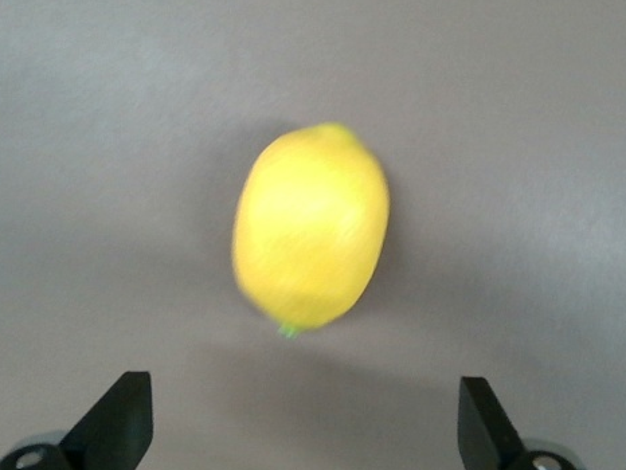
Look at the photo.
Query: In the image from the wrist camera, what shift lines the gripper up on the lemon seen at (312, 212)? A rough figure will do. Spell it out.
Result: zero centimetres to the right and six centimetres up
